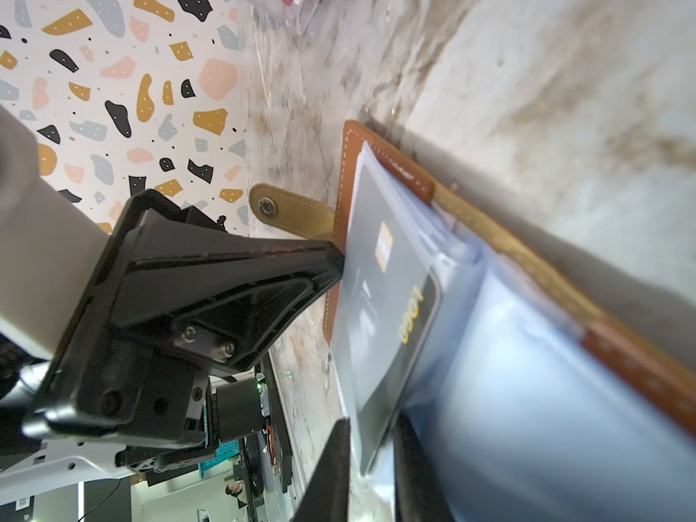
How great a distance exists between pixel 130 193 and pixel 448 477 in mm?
647

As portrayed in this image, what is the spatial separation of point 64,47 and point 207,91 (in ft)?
0.588

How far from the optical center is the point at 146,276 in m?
0.123

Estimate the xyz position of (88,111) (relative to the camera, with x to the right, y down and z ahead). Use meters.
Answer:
(-0.389, -0.213, 0.505)

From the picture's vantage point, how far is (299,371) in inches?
10.42

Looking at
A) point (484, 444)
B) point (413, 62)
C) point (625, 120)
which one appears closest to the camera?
point (625, 120)

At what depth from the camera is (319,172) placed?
16.8 cm

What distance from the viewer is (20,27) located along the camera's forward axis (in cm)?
44.9

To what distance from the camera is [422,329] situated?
0.070 meters

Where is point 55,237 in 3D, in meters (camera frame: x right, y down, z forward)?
(-0.105, -0.008, 0.123)

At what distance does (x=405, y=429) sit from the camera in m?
0.080

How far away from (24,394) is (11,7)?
1.760ft

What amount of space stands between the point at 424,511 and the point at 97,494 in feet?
3.600

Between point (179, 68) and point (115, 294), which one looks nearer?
point (115, 294)

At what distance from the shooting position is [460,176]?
0.071m

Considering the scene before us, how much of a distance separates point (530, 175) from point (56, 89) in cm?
65.9

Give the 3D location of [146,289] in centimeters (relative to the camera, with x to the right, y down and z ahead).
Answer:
(-7.2, 0.9, 12.0)

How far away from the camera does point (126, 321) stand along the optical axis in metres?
0.115

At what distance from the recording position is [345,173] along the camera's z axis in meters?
0.117

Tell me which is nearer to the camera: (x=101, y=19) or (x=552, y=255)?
(x=552, y=255)

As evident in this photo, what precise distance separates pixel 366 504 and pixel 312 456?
0.110 m

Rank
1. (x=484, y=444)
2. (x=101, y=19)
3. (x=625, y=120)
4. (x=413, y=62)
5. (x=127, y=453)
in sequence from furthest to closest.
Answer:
(x=101, y=19) > (x=127, y=453) > (x=413, y=62) > (x=484, y=444) > (x=625, y=120)

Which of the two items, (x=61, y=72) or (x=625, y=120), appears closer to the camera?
(x=625, y=120)
